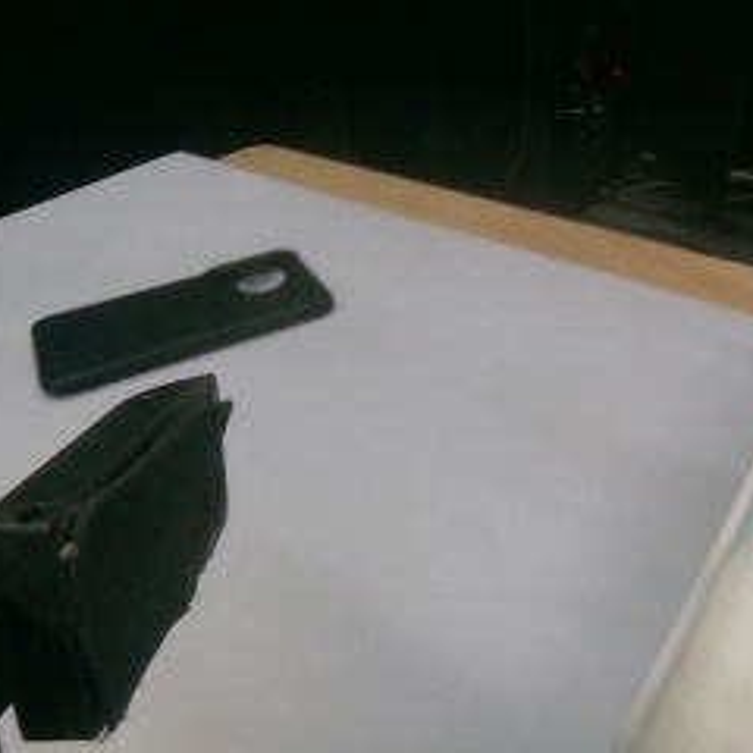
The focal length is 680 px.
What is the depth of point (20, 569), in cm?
6.1
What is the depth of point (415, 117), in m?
1.523
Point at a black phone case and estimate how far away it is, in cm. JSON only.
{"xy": [120, 337], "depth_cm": 37.8}
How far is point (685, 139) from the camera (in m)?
1.817
